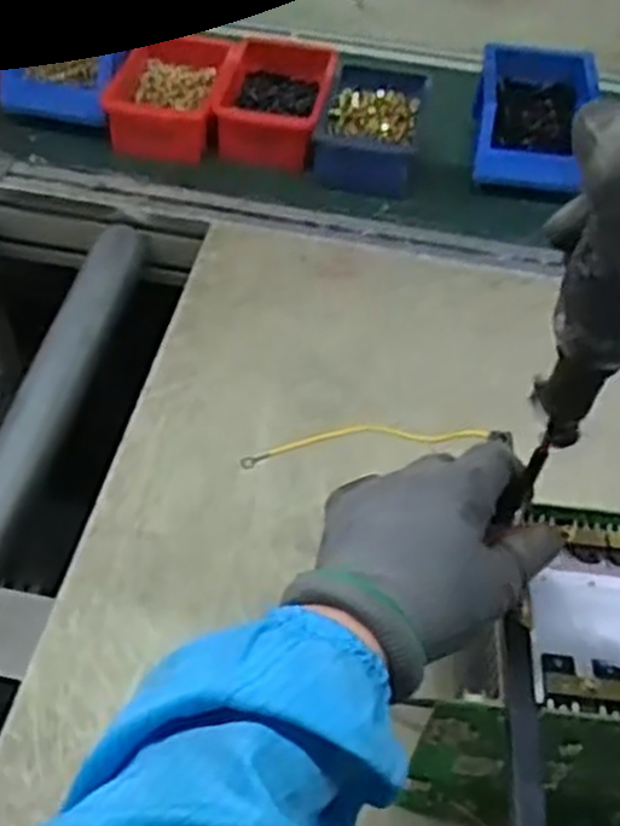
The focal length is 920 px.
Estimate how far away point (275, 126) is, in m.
0.865
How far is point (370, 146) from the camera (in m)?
0.849
